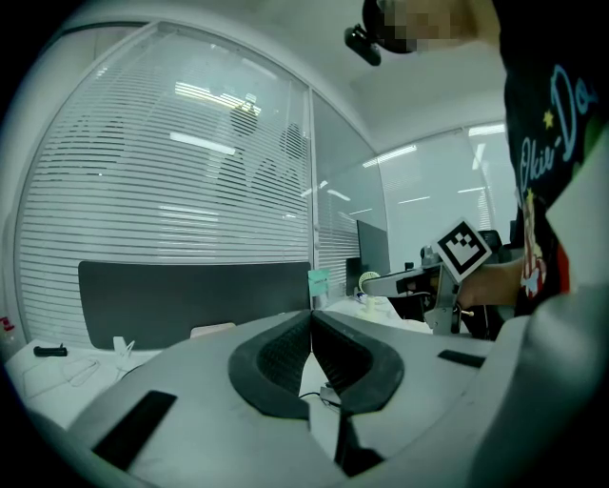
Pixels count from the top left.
Which is at less depth: pixel (x=173, y=237) or pixel (x=373, y=206)? Return JSON.
=> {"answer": "pixel (x=173, y=237)"}
Which is the far one, pixel (x=257, y=280) or pixel (x=253, y=224)? Return JSON.
=> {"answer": "pixel (x=253, y=224)"}
Please determine whether pixel (x=389, y=315) is closer to the camera than pixel (x=344, y=169). Return JSON.
=> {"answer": true}
How far off is pixel (x=235, y=323) from whoever took this picture? Use cm. Return JSON.
=> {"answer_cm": 39.7}
Calculate the distance from pixel (x=344, y=169) to pixel (x=389, y=315). Use cm. Return JSON.
=> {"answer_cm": 102.4}
